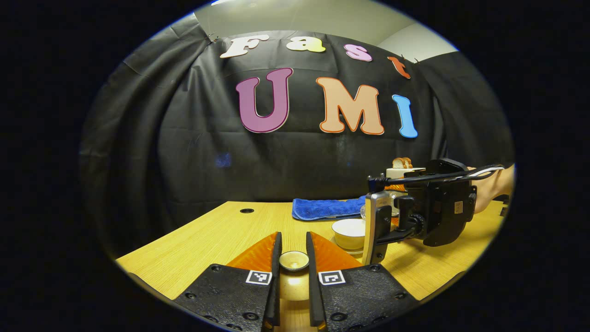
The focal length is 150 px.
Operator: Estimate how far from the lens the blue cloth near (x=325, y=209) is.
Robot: about 41.6 centimeters
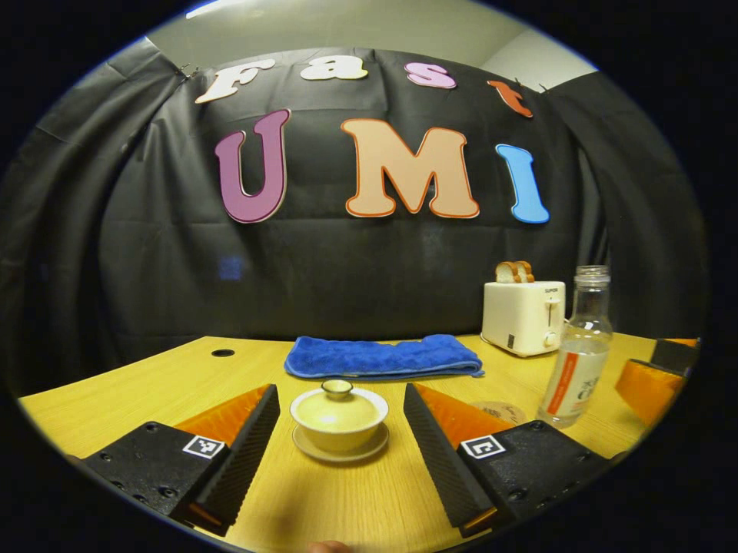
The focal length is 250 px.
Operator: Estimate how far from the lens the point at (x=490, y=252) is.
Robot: about 58.3 centimeters
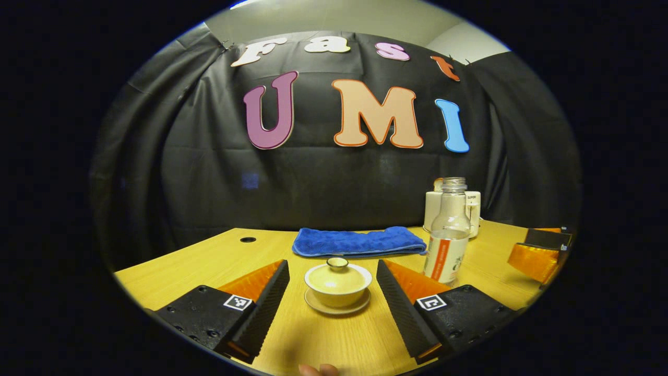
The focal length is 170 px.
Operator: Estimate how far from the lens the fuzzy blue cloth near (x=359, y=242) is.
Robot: about 38.8 centimeters
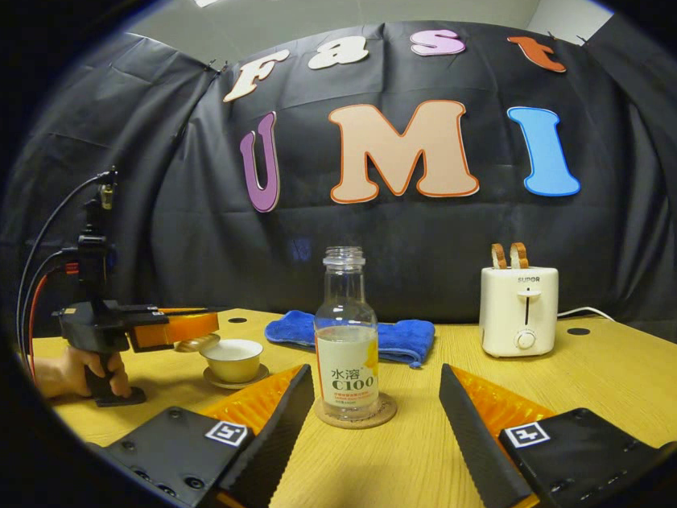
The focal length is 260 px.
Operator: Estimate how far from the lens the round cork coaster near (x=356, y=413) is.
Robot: about 26.0 centimeters
